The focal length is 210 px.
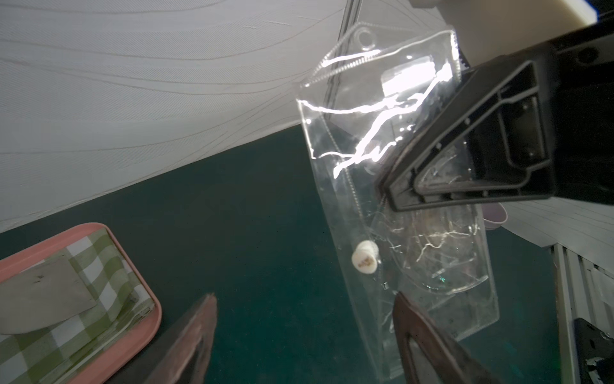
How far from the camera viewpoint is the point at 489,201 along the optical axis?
105 mm

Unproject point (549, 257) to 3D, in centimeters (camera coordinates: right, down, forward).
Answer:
(56.8, 15.3, 49.5)

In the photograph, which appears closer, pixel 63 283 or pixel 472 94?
pixel 472 94

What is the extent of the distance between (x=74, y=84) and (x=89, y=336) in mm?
308

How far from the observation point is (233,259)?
353mm

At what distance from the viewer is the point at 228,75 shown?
46.5 centimetres

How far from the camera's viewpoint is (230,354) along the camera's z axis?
0.27 m

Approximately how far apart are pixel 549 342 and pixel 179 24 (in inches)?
30.85

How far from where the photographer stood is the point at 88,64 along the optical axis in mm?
300

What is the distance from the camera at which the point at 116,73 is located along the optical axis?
32.7cm

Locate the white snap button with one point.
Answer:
(365,260)

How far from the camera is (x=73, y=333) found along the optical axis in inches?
9.59

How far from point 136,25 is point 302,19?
375 millimetres

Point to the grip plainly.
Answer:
[420,241]

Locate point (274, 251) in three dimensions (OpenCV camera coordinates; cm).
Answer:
(-5.2, 10.6, 37.8)

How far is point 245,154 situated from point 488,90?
0.51 metres

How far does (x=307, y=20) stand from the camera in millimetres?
558

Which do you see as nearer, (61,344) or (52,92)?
(61,344)

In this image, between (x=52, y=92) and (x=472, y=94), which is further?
(x=52, y=92)
